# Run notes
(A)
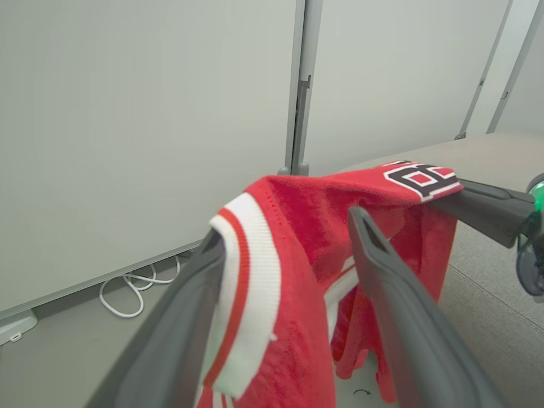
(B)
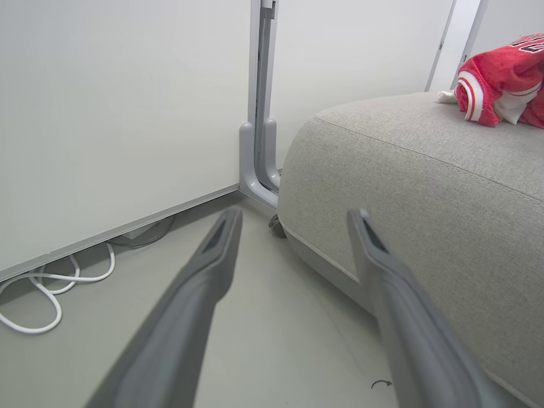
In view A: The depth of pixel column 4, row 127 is 46.5 cm.
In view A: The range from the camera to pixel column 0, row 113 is 45.3 cm.
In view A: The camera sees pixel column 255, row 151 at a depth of 74.6 cm.
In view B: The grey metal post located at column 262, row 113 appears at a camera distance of 69.8 cm.
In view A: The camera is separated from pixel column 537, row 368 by 27.9 cm.
